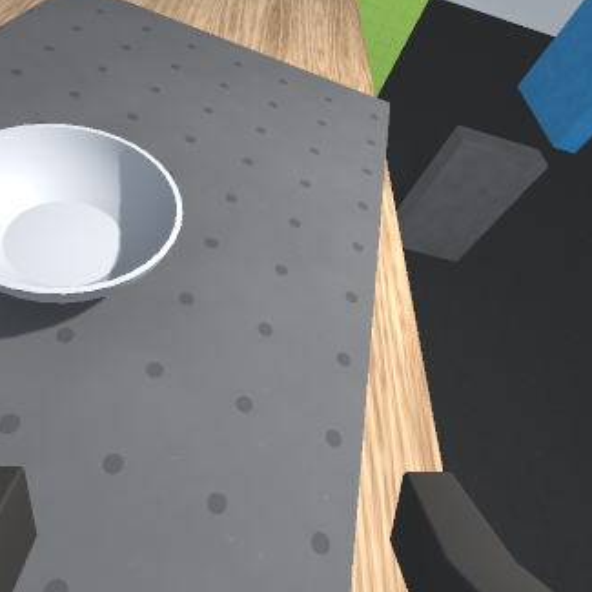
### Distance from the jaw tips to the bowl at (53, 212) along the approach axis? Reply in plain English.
8 inches ahead.

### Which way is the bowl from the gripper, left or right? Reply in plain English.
I'm going with left.

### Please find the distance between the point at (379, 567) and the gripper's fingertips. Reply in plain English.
Looks like 6 inches.

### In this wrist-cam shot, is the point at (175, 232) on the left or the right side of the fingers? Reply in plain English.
Left.

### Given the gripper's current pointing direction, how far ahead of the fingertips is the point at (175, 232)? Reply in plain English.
About 6 inches along the axis.

